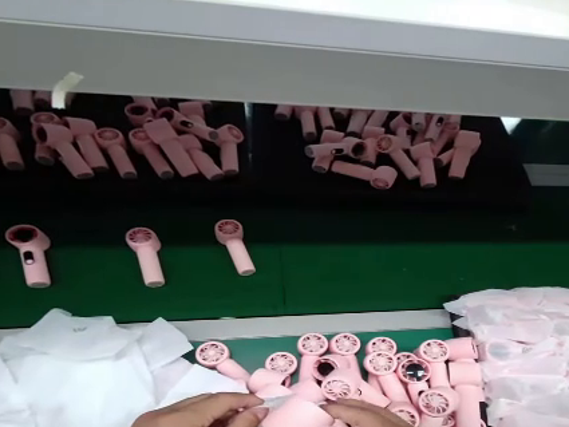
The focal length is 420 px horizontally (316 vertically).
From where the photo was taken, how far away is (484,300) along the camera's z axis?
0.61 m

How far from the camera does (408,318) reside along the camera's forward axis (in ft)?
2.05

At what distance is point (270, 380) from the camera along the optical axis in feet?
1.59

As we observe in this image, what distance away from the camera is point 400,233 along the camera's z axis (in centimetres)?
73.8

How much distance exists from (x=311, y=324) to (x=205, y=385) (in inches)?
7.69

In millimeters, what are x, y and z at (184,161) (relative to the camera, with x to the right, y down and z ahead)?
(-163, -106, 795)

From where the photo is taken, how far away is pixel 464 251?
28.10 inches

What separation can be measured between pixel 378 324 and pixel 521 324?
0.726 ft

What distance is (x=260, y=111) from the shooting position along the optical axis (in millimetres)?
931

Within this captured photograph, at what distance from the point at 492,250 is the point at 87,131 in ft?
2.41

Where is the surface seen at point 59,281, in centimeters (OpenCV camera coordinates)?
(-32.5, 13.6, 65.4)

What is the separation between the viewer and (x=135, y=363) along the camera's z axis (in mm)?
498

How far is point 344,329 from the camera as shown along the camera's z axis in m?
0.58

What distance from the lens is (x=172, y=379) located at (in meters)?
0.47

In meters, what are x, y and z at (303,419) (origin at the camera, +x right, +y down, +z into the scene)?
(0.011, 0.198, 0.272)
